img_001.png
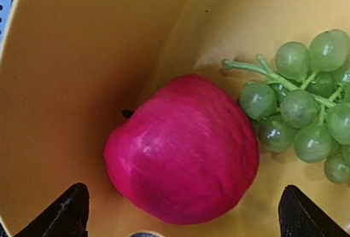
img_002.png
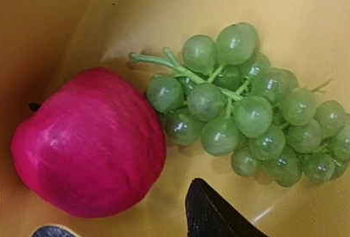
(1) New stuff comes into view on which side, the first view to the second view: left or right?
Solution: Right.
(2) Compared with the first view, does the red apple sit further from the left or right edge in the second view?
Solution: Right.
